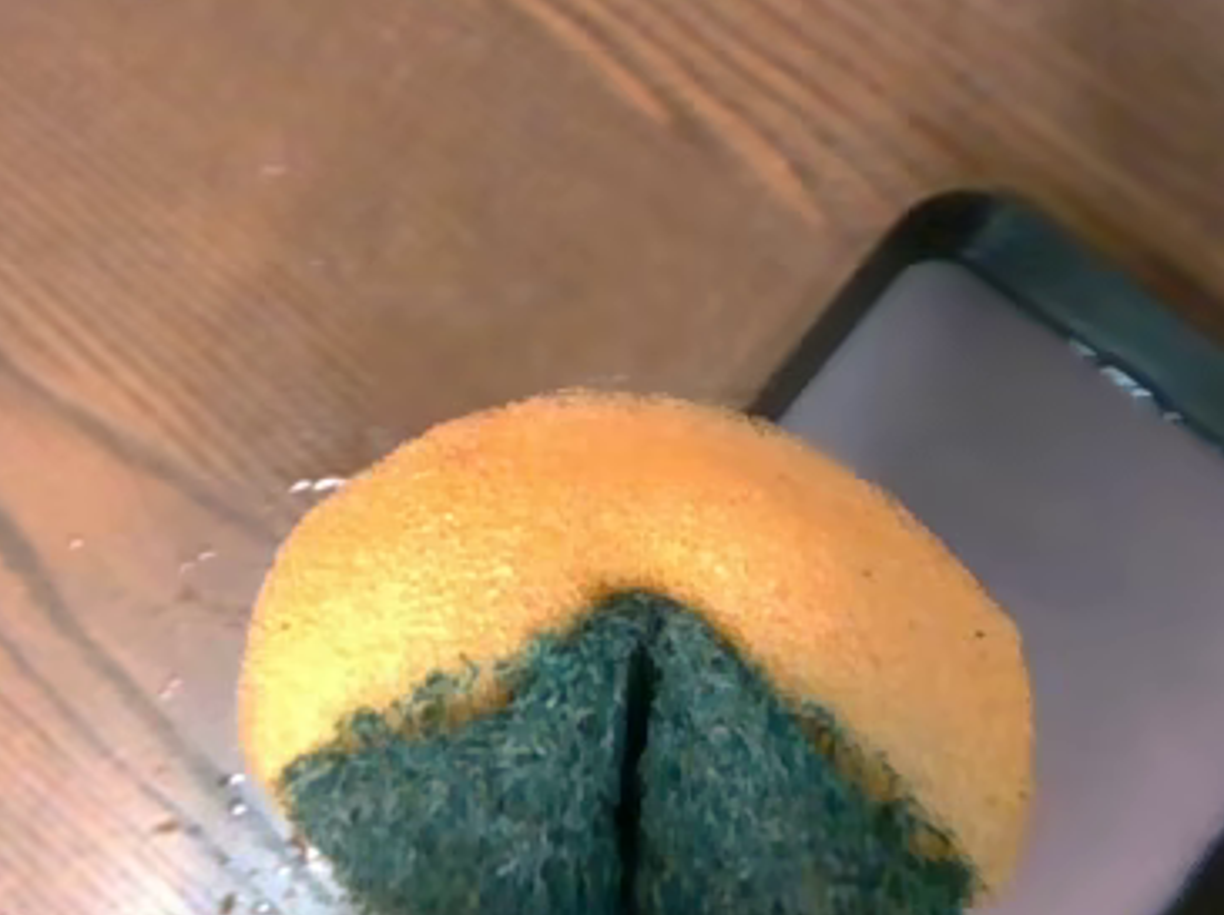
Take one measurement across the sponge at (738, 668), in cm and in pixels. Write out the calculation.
Actual size ~ 5.2 cm
Edge pixels: (285, 813), (982, 590)
Apparent size = sqrt((982 - 285)**2 + (813 - 590)**2) = 732 px
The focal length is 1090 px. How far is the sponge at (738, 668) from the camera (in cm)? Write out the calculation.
Distance from the camera = focal length * actual size / apparent size = 1090 * 5.2 / 732 = 7.7 cm
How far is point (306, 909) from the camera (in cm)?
33.1
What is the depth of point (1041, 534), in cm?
32.2
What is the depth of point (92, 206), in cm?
36.8
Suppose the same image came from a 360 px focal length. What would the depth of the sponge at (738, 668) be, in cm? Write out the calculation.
Distance from the camera = focal length * actual size / apparent size = 360 * 5.2 / 732 = 2.6 cm
